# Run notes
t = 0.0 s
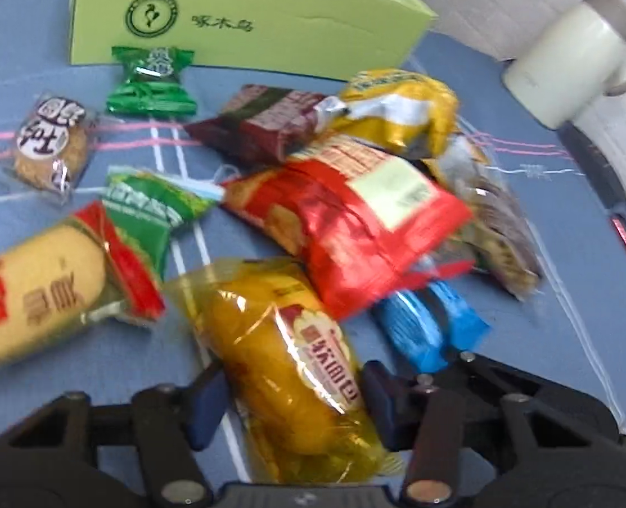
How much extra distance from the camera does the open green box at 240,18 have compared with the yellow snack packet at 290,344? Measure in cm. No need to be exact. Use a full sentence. The open green box at 240,18 sits deeper in the scene than the yellow snack packet at 290,344, by 12 centimeters.
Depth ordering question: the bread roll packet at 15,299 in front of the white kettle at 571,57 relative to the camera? yep
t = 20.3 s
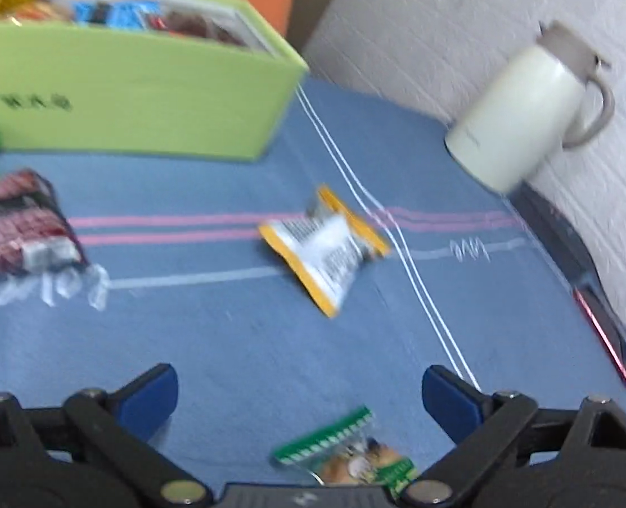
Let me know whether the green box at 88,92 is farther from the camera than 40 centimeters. nope
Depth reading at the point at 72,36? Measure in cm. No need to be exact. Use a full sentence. From the viewpoint of this photo, the point at 72,36 is 18 centimeters away.
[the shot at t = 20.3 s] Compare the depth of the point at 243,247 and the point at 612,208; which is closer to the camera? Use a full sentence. Of the point at 243,247 and the point at 612,208, the one in front from the camera's view is the point at 243,247.
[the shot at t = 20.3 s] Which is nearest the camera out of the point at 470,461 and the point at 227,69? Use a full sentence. Weighing the point at 470,461 against the point at 227,69 for camera distance, the nearer is the point at 470,461.
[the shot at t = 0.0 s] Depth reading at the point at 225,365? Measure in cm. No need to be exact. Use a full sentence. The range from the camera to the point at 225,365 is 13 centimeters.
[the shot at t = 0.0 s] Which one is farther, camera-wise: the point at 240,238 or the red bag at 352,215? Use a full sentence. Out of the point at 240,238 and the red bag at 352,215, the one further from the camera is the point at 240,238.
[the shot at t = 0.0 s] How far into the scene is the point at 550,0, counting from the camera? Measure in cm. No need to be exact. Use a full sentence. From where the picture was taken, the point at 550,0 is about 60 centimeters away.
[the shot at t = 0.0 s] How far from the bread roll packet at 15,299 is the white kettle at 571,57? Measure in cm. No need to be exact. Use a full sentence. distance from the white kettle at 571,57 to the bread roll packet at 15,299 is roughly 70 centimeters
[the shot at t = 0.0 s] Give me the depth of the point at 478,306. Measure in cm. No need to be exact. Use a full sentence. The range from the camera to the point at 478,306 is 27 centimeters.
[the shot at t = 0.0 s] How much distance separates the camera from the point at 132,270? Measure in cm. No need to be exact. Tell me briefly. The camera depth at the point at 132,270 is 14 centimeters.
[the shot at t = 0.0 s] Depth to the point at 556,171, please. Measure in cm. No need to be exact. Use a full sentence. The image puts the point at 556,171 at a depth of 50 centimeters.
